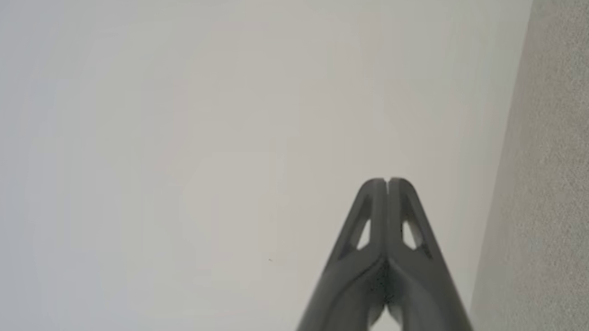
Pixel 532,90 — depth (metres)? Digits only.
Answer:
0.317
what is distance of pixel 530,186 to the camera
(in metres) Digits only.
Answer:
0.319
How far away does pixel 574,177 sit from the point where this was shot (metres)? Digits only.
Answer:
0.241
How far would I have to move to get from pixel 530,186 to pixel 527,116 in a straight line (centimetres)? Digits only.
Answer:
5.7
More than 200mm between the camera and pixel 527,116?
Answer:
yes
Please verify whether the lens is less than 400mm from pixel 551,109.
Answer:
yes
